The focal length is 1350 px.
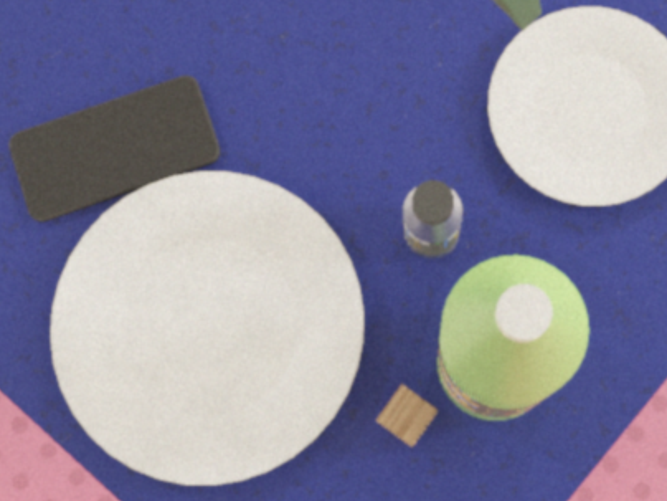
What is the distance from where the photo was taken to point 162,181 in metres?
1.06

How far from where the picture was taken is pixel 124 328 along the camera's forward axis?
105.5cm

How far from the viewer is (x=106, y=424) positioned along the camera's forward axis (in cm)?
103.2

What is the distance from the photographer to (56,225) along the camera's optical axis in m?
1.08

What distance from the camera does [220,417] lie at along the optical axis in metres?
1.04

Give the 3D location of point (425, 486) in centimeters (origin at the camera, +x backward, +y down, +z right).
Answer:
(-102.3, 17.8, 6.9)

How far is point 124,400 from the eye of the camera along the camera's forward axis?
3.412 feet

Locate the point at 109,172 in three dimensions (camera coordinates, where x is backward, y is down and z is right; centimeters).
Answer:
(-107.3, -6.2, -17.7)

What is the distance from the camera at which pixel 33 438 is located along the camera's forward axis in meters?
1.80

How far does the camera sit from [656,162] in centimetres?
104.0

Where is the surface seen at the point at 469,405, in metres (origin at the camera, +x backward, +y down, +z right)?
(-0.948, 0.109, 0.096)

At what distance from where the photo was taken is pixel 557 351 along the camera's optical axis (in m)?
0.77
